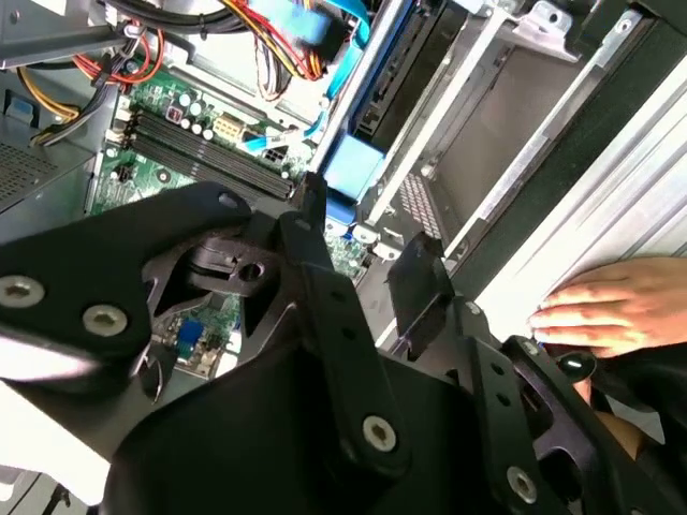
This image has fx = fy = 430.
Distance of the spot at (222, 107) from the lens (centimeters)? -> About 32.1 cm
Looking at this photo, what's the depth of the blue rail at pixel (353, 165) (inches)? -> About 7.8 in
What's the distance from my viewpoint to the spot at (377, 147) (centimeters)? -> About 19.6 cm
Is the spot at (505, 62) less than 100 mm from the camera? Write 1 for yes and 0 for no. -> 0
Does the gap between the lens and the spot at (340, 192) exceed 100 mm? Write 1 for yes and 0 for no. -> 1
